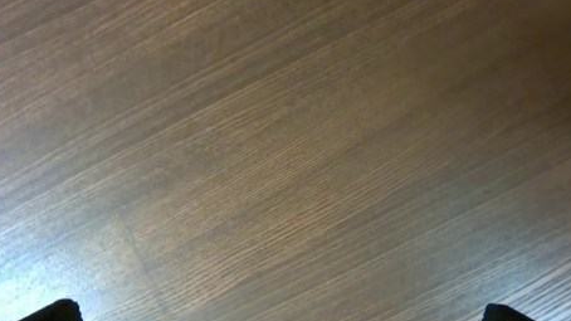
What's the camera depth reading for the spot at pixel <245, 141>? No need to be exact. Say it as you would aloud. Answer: thirty-four centimetres
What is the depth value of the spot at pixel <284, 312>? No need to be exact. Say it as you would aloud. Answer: thirty-three centimetres
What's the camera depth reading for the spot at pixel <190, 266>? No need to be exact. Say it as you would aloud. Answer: thirty-four centimetres
